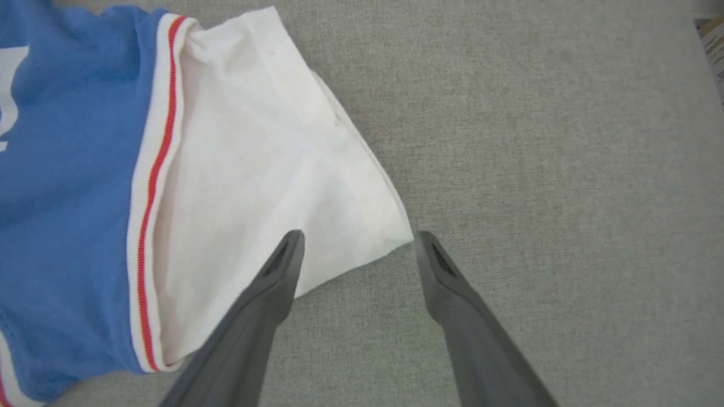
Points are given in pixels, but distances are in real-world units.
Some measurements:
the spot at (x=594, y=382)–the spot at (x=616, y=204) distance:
0.095 metres
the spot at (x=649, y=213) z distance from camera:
0.150 metres
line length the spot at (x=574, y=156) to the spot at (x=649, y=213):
0.054 metres
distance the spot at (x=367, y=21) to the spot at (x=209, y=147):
0.115 metres
